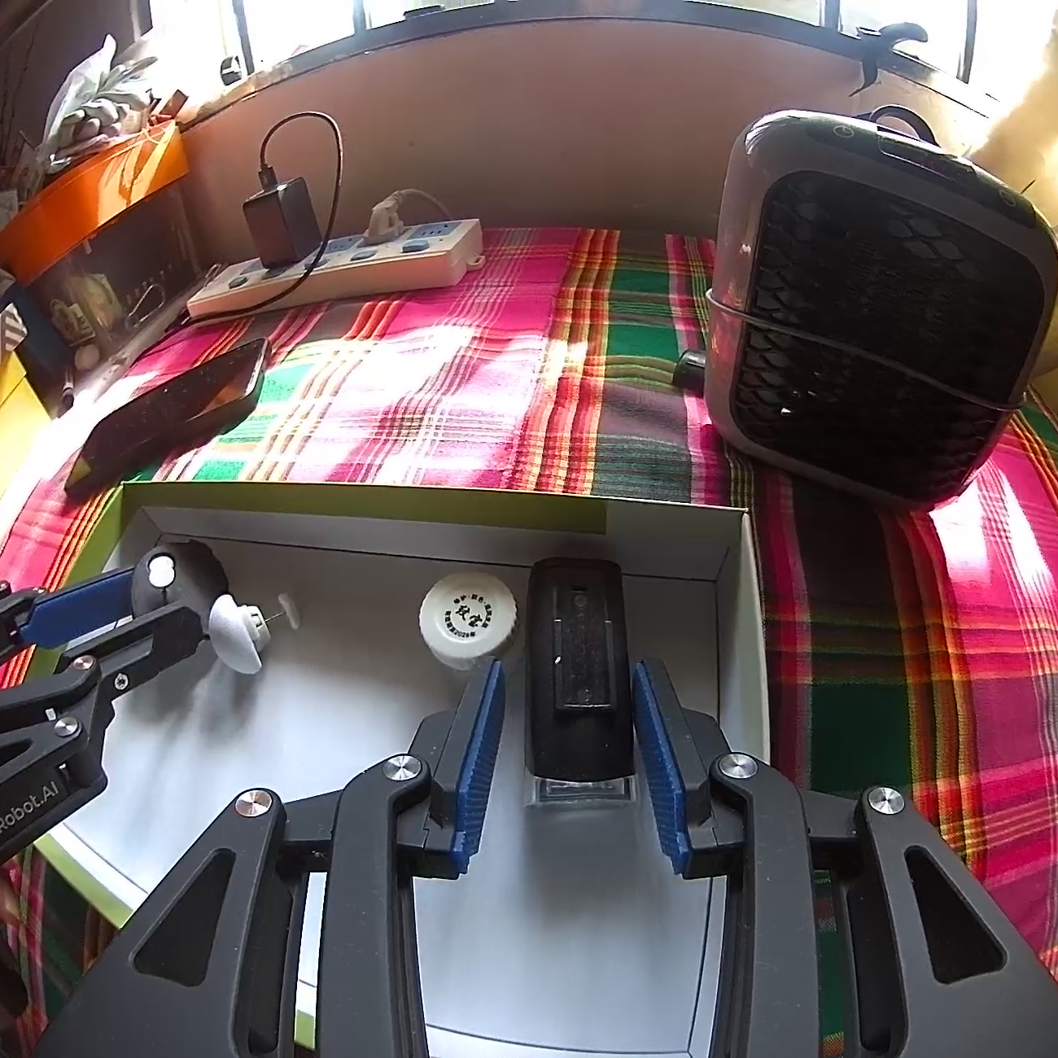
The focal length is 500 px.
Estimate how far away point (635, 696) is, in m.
0.11
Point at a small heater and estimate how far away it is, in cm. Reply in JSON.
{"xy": [877, 326], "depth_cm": 11.6}
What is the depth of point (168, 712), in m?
0.13
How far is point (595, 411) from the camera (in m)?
0.20
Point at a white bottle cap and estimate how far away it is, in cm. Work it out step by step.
Position in the image: (468, 619)
Opposite edges: (427, 646), (508, 587)
Size in the image = √((508 − 427)² + (646 − 587)²) = 100 px
Real size ≈ 2.7 cm
Distance from the camera = focal length × real size ÷ size in the image = 500 × 2.7 ÷ 100 = 13.5 cm
